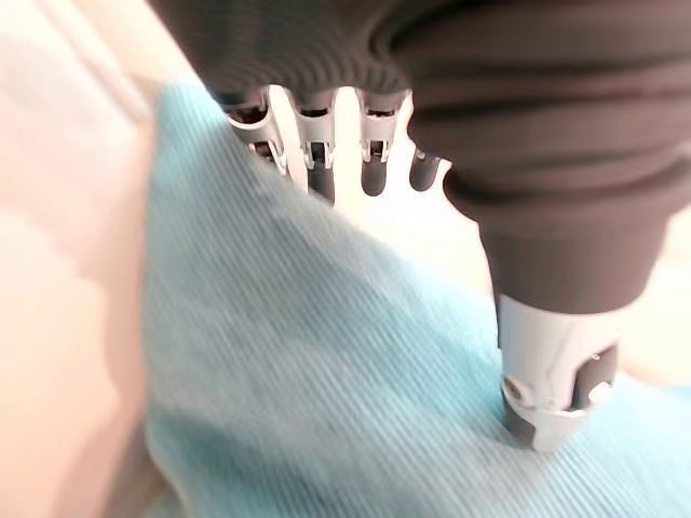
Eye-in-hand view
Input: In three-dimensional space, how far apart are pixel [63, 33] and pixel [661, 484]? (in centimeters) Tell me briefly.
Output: The real-world distance between pixel [63, 33] and pixel [661, 484] is approximately 24.1cm.
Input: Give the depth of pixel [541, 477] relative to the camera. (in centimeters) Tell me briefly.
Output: In camera coordinates, pixel [541, 477] has a depth of 10.5cm.
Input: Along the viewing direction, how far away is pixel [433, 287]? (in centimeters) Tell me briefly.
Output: From the lens, pixel [433, 287] is about 12.3cm away.
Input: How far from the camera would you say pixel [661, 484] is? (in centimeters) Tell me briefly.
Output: Pixel [661, 484] sits 10.6cm from the camera.
